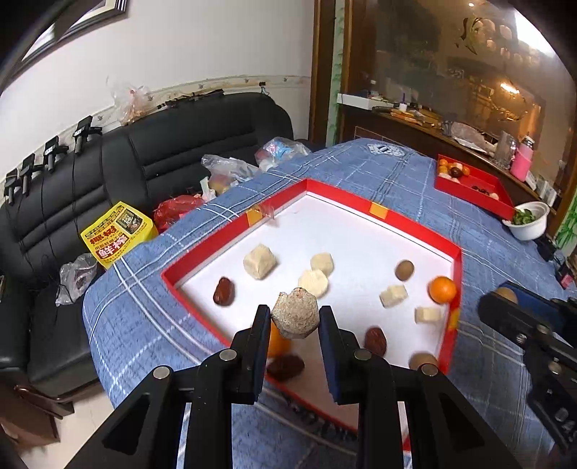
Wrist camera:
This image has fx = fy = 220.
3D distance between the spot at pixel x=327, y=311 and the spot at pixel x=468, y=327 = 20.2 cm
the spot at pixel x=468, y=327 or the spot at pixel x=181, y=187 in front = the spot at pixel x=468, y=327
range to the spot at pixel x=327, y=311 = 11.0 cm
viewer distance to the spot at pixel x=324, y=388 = 14.7 cm
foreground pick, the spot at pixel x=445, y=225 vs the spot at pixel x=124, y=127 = the spot at pixel x=445, y=225
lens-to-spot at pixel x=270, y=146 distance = 90.3 cm
